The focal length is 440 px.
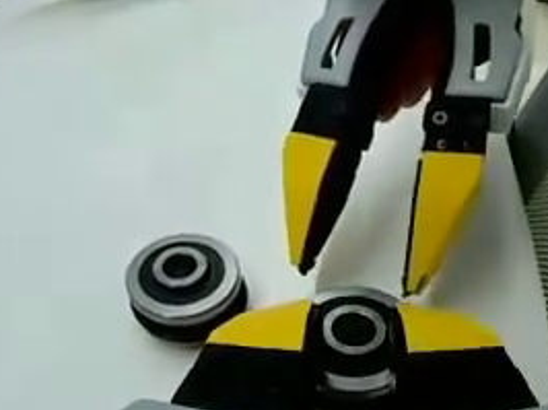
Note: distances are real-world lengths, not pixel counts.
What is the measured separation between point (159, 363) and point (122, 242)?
7.0 centimetres

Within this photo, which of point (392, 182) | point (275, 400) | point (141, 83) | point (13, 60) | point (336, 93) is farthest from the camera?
point (13, 60)

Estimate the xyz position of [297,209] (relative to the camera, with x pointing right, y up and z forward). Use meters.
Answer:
(0.008, -0.001, 0.156)

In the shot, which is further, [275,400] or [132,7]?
[132,7]

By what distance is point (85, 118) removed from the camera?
299mm

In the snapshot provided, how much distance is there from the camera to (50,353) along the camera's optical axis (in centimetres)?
14.2

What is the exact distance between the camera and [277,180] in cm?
23.1

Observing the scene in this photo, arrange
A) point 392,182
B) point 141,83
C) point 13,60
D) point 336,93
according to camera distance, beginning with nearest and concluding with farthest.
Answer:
point 336,93
point 392,182
point 141,83
point 13,60

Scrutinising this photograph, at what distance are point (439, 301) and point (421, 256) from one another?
0.036 metres

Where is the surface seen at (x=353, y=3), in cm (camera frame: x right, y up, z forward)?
(3.2, 8.6, 16.9)

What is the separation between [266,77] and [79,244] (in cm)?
22.4

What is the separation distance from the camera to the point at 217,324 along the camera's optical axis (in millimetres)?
145

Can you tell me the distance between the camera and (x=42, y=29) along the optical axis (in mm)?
544

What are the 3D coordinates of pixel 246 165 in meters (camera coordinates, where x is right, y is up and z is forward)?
(-0.016, 0.021, 0.242)

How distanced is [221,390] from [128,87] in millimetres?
315

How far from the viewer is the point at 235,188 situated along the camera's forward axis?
8.87 inches

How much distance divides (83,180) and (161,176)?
0.048 metres

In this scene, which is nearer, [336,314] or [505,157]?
[336,314]

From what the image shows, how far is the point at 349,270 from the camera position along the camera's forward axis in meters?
0.175

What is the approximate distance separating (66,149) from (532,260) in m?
0.271

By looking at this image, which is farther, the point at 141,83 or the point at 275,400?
the point at 141,83

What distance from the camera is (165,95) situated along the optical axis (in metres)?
0.328

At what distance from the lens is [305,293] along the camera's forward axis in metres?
0.167
